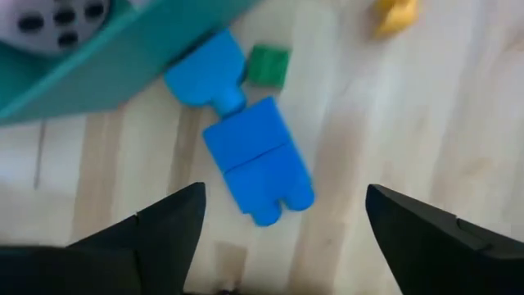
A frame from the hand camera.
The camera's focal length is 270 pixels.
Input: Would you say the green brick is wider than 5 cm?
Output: No
